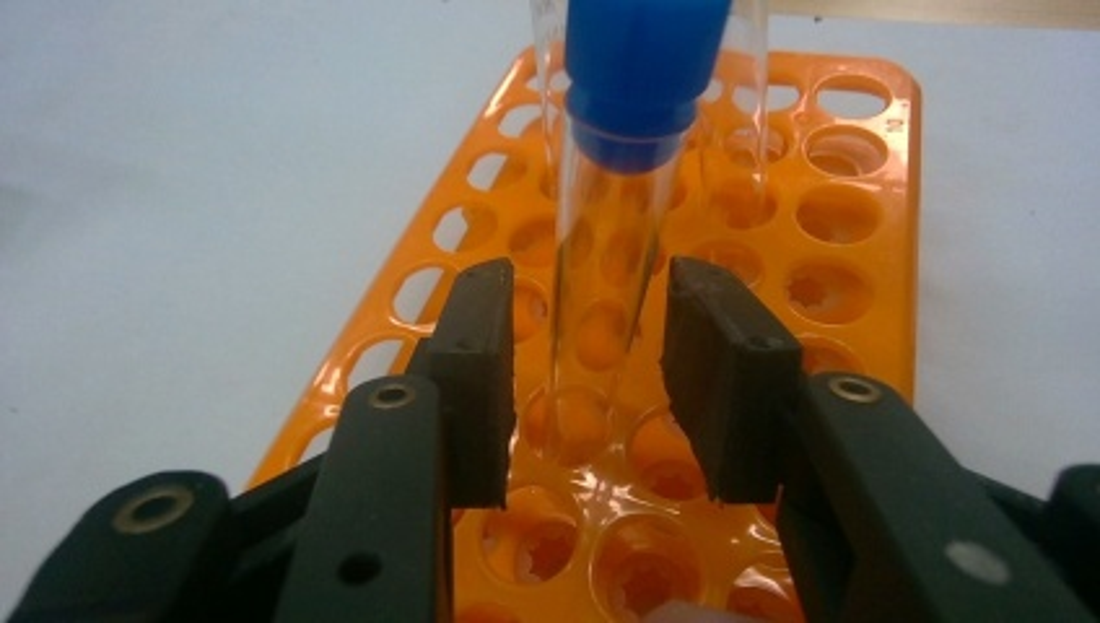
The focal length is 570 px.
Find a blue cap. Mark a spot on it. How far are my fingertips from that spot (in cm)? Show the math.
Where the fingertips would meet: pixel (593, 344), depth ≈ 11.2 cm
Blue cap: pixel (644, 45), depth ≈ 4.7 cm
Forward = object depth - fingertip depth = 4.7 - 11.2 = -6.5 cm
Right of the fingertips ≈ -0.1 cm
Down from the fingertips ≈ -2.9 cm
Straight-line distance = √(forward² + right² + down²) = √((-6.5)² + (-0.1)² + (-2.9)²) = 7.1 cm
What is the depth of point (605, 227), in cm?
6.5
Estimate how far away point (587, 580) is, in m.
0.099
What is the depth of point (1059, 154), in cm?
19.5
